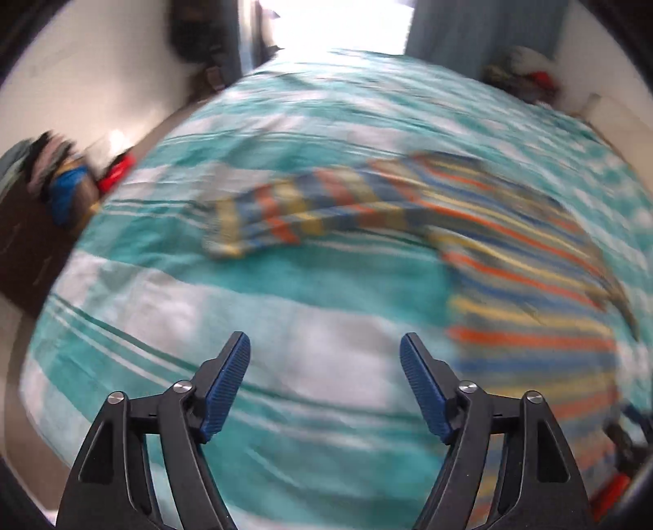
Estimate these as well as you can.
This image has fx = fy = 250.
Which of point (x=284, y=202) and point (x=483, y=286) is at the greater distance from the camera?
point (x=284, y=202)
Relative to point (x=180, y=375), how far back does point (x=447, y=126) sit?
roughly 268 mm
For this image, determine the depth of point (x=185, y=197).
roughly 270 mm
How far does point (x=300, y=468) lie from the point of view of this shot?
roughly 131 mm
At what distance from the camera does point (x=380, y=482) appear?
roughly 124 mm
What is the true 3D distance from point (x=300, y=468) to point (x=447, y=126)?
roughly 608 mm
